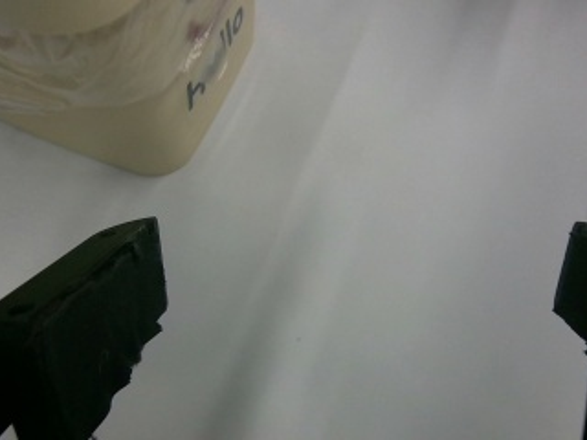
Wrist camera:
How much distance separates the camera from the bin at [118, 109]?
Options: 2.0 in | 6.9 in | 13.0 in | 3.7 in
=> 6.9 in
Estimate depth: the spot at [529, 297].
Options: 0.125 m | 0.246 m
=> 0.246 m
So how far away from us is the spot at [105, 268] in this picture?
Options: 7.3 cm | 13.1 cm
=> 7.3 cm
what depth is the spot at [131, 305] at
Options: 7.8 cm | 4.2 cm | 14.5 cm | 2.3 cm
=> 7.8 cm
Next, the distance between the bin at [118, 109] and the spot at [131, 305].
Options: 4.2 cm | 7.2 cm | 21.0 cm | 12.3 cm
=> 12.3 cm
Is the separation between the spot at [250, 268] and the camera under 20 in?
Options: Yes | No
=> Yes
